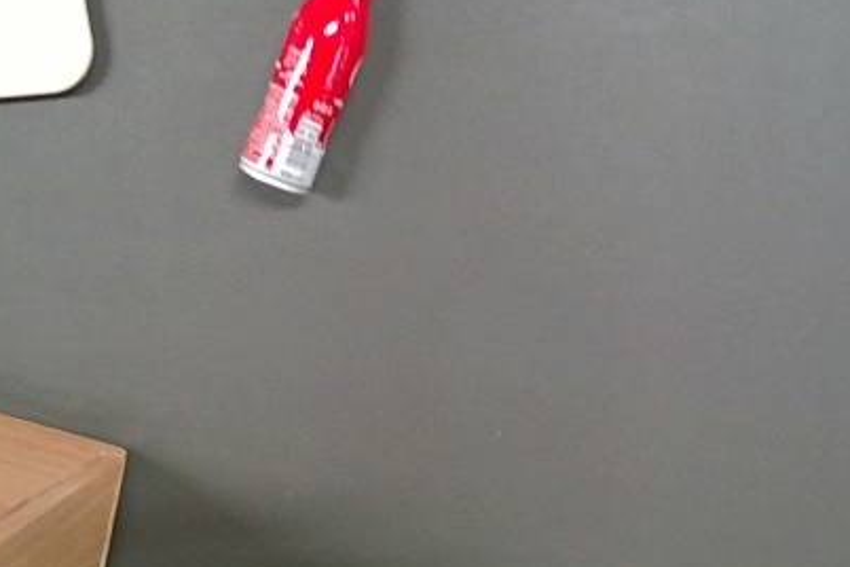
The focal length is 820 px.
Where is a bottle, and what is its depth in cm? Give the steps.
Location: (326, 37)
Edges: (285, 38), (358, 66)
Size in the image = √((358 - 285)² + (66 - 38)²) = 78 px
Real size ≈ 5.2 cm
Distance from the camera = focal length × real size / size in the image = 820 × 5.2 / 78 = 54.7 cm
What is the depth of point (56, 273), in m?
0.622
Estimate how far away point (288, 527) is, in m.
0.664
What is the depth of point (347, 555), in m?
0.669
